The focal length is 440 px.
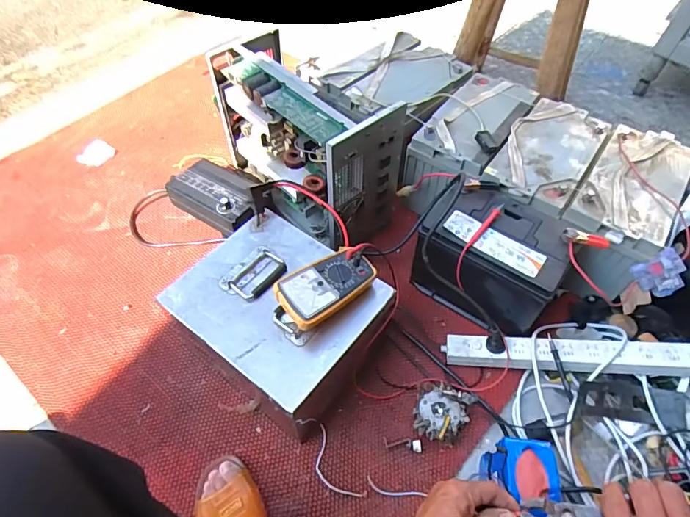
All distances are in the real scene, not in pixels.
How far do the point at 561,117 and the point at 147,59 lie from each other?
4.818 ft

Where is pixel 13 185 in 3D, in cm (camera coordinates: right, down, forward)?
(-83.8, -18.5, 111.9)

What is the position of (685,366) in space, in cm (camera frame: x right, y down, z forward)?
(57.3, 18.2, 74.6)

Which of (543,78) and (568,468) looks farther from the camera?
(543,78)

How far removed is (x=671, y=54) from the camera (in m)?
1.284

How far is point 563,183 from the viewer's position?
845 mm

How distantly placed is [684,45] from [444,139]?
2.939 feet

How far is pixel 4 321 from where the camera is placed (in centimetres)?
88.2

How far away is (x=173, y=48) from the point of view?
1.700 m

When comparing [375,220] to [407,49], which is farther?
[407,49]

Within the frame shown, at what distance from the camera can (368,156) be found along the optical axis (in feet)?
2.718

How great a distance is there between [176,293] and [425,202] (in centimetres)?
57.4

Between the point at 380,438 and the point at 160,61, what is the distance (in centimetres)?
158.9

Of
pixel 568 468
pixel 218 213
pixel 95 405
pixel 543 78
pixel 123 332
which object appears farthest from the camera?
pixel 543 78

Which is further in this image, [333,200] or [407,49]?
[407,49]

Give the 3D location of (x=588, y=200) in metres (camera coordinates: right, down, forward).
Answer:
(0.452, -0.109, 0.823)

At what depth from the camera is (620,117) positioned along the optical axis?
52.10 inches

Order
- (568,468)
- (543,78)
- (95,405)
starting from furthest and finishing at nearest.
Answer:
(543,78) → (95,405) → (568,468)

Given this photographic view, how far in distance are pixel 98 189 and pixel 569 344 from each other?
1.129 m

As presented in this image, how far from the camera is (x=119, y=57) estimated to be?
5.399ft

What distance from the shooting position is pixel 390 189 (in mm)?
951

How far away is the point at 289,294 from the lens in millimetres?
678

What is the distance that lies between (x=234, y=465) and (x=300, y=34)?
112.2 centimetres
